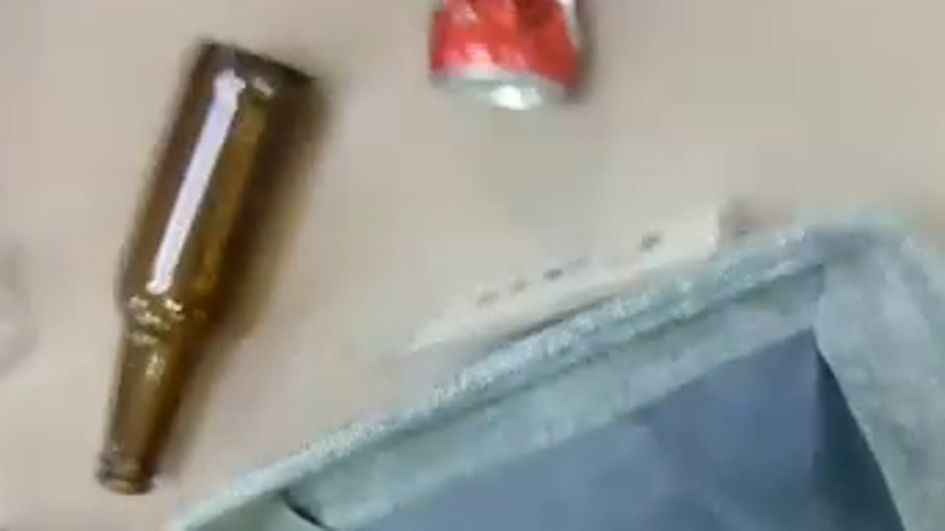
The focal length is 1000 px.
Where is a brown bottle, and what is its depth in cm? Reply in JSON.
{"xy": [241, 97], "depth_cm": 36.5}
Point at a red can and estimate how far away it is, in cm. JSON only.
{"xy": [502, 45], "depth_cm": 33.3}
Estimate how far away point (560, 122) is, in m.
0.375
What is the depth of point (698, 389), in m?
0.352
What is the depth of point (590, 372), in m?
0.360
